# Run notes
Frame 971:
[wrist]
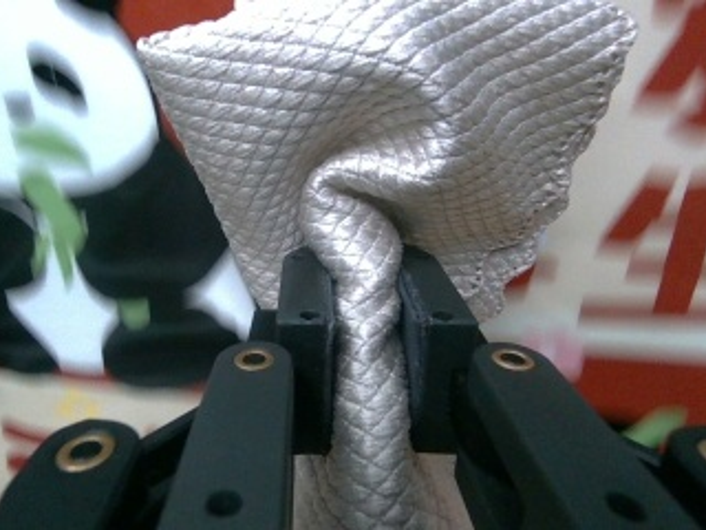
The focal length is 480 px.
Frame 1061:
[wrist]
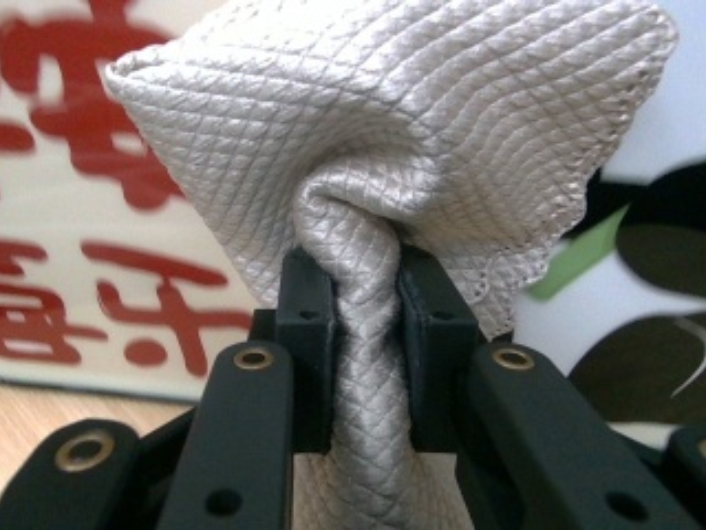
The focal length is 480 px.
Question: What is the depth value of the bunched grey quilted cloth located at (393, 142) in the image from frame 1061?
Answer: I'd estimate 8.5 cm.

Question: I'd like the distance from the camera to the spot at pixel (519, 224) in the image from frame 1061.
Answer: Maybe 9.5 cm.

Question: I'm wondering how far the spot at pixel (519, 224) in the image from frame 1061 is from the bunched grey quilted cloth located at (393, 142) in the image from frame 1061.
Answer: It's about 3.0 cm.

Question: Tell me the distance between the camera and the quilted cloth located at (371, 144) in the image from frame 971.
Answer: Around 8.7 cm.

